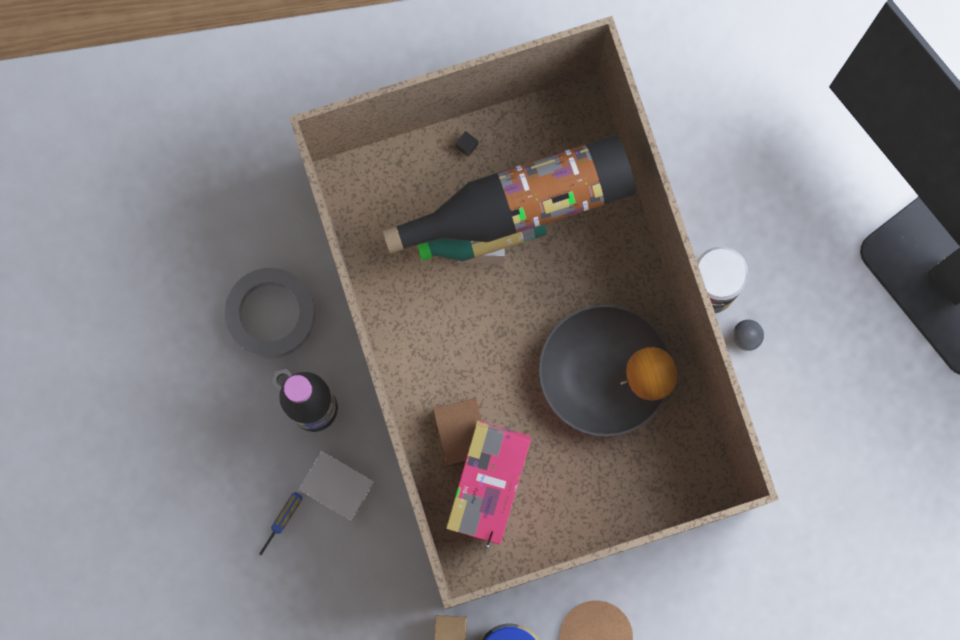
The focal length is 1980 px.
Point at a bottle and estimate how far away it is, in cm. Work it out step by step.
Location: (308, 401)
Opposite edges: (291, 419), (325, 384)
Size in pixels = √((325 - 291)² + (419 - 384)²) = 49 px
Real size ≈ 5.8 cm
Depth = focal length × real size / size in pixels = 1980 × 5.8 / 49 = 234.4 cm
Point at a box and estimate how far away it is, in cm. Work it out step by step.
Location: (488, 482)
Opposite edges: (473, 536), (504, 428)
Size in pixels = √((504 - 473)² + (536 - 428)²) = 112 px
Real size ≈ 13.6 cm
Depth = focal length × real size / size in pixels = 1980 × 13.6 / 112 = 240.4 cm
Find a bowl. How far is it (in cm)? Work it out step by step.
Location: (598, 369)
Opposite edges: (599, 435), (608, 305)
Size in pixels = √((608 - 599)² + (435 - 305)²) = 130 px
Real size ≈ 16.4 cm
Depth = focal length × real size / size in pixels = 1980 × 16.4 / 130 = 249.8 cm
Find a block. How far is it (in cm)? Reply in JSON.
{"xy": [467, 143], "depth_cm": 251.9}
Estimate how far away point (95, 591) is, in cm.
246.2
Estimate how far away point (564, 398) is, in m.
2.480
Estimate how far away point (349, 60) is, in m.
2.559
